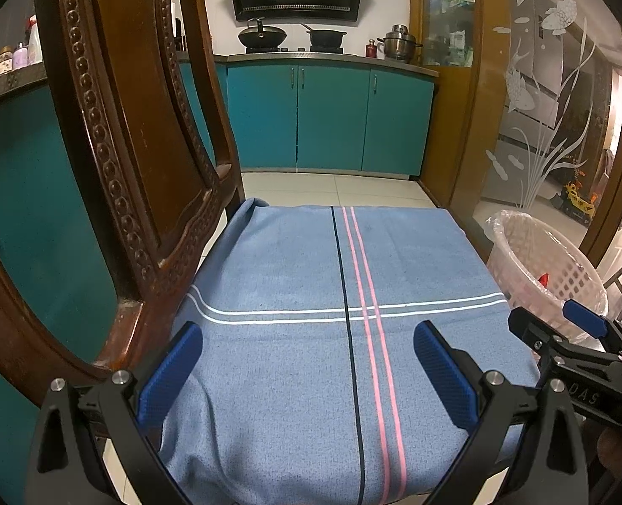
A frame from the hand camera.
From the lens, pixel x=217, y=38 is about fifty-four inches away.
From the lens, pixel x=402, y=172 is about sixty-four inches away.
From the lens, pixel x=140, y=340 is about six inches away.
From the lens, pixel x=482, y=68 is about thirty-one inches away.
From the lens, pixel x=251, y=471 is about six inches away.
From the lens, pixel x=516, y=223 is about fifteen inches away.
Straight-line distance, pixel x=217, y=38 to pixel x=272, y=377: eighty-six inches.
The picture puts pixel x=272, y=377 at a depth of nine inches.
